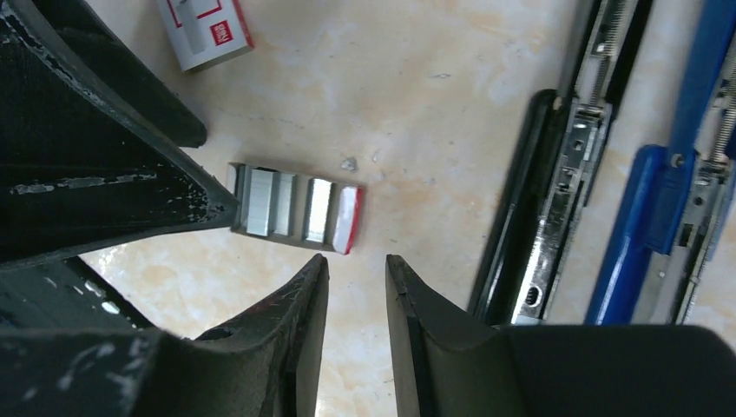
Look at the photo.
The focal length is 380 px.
does the camera sit more than 8 cm from the black stapler
Reply YES or NO.
Answer:
YES
Where in the image do you see the blue-and-black stapler, and how far from the camera (in cm)?
Answer:
x=669, y=200, 16.4 cm
